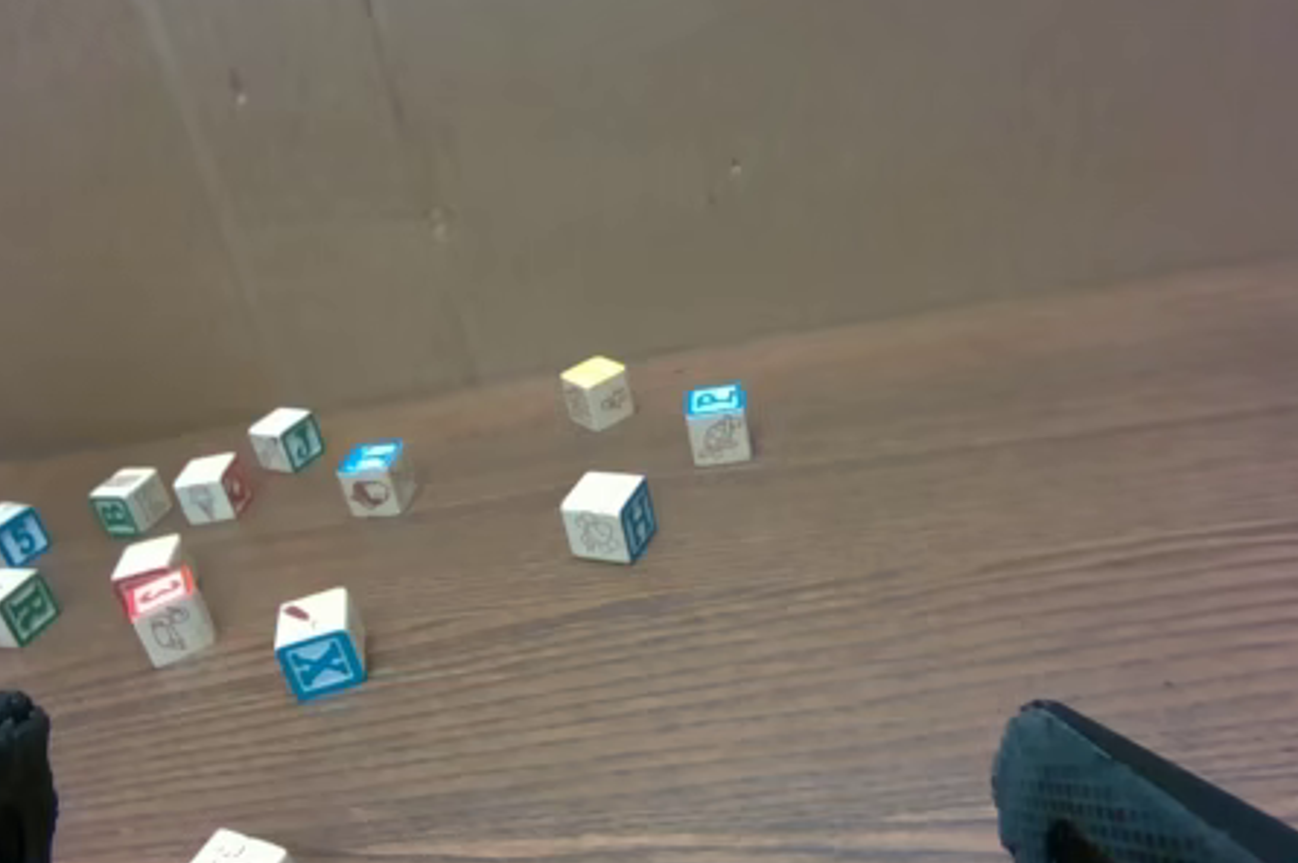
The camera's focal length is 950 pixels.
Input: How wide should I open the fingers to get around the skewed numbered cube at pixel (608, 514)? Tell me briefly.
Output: 4.2 cm
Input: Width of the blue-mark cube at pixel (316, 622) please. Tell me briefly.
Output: Roughly 3.7 cm.
